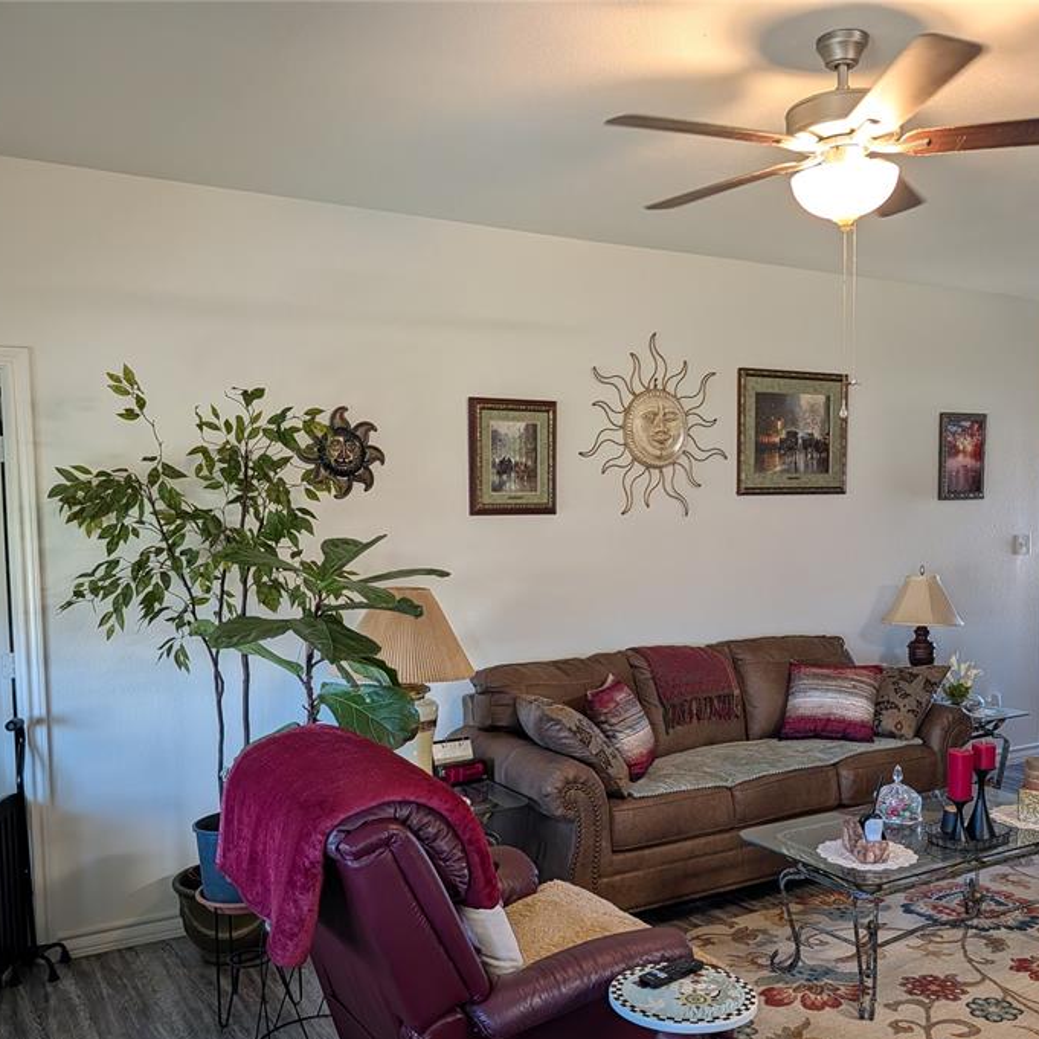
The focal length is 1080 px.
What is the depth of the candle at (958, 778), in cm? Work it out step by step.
Edges: (960, 747), (960, 804)
True size ~ 19.1 cm
Size in pixels = 804 - 747 = 57 px
Depth = focal length * true size / size in pixels = 1080 * 19.1 / 57 = 361.9 cm
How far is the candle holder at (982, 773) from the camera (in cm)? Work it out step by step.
Edges: (981, 737), (981, 843)
True size ~ 35.3 cm
Size in pixels = 843 - 737 = 106 px
Depth = focal length * true size / size in pixels = 1080 * 35.3 / 106 = 359.7 cm
